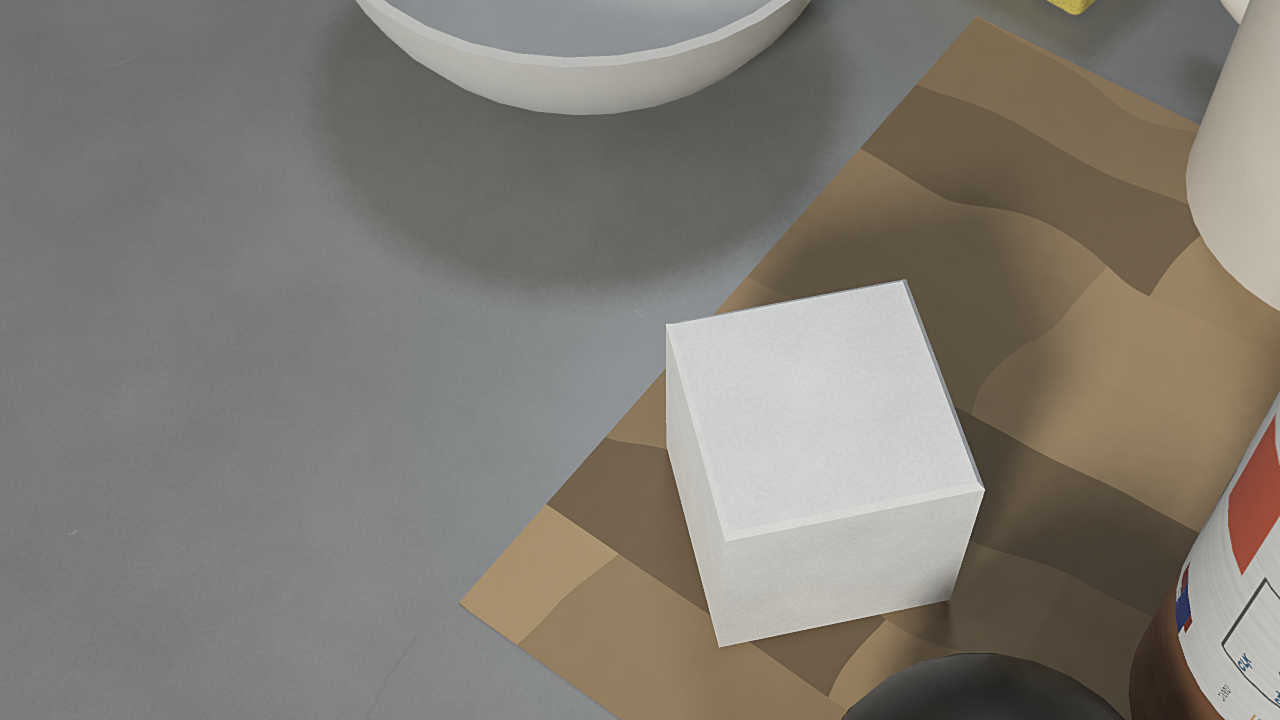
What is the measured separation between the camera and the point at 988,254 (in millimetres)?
420

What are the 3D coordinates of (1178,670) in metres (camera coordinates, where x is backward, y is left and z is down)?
(-0.322, -0.103, 0.059)

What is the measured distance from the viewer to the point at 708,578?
35.7cm

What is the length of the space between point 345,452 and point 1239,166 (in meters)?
0.22

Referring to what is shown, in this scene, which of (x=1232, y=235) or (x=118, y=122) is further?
(x=118, y=122)

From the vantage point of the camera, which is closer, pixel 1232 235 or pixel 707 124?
pixel 1232 235

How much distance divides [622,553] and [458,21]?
16.6cm

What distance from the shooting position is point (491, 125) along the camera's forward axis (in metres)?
0.45

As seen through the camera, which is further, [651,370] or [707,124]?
[707,124]

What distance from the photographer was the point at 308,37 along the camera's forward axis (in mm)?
465

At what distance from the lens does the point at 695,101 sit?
0.45 metres

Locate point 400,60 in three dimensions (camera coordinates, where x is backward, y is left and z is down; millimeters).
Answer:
(-460, 65, -82)

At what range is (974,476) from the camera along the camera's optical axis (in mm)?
326

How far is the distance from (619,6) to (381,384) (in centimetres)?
13.3

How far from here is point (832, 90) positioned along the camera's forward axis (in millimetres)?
452

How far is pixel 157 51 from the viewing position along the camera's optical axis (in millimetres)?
463

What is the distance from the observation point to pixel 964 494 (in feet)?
1.07

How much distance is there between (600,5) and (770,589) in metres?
0.19

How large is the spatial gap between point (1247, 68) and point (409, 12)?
0.21 meters

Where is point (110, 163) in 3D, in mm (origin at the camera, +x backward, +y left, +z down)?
(-442, 139, -51)

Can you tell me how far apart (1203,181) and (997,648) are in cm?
13.5
